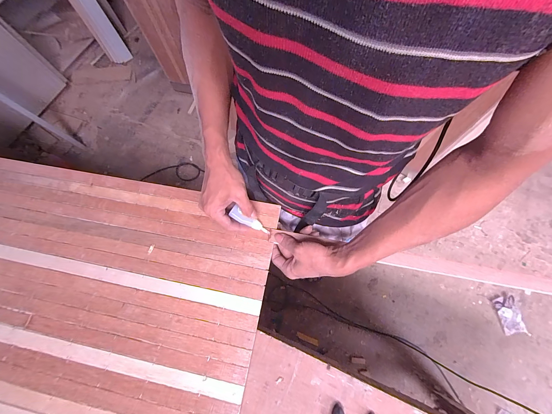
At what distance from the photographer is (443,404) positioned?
1090mm

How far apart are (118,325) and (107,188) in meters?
0.280

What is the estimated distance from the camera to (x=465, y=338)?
117.9cm

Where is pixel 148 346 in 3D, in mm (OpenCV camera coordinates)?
(-220, 242, 424)

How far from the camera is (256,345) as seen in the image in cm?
43.3

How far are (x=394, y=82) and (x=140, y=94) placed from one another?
2.031m

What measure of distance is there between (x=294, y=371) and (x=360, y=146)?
0.382 metres

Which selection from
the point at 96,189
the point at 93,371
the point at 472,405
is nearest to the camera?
the point at 93,371

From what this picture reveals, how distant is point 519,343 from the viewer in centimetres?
117.1

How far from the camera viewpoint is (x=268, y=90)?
266 mm

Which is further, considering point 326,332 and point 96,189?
point 326,332

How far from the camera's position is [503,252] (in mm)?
1330

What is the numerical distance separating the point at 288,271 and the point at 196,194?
250 mm

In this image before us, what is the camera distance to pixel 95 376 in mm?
414

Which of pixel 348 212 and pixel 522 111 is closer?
pixel 522 111

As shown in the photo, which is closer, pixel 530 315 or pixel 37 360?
pixel 37 360

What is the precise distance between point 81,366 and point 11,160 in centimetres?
48.4

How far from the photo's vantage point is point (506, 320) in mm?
1188

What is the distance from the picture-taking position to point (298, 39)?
204mm

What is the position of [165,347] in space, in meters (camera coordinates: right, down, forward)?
(-0.190, 0.242, 0.422)

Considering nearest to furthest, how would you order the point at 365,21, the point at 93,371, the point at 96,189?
1. the point at 365,21
2. the point at 93,371
3. the point at 96,189

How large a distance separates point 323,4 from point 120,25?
2310mm

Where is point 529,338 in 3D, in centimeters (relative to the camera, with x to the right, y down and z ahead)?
(122.7, 63.5, 118.5)
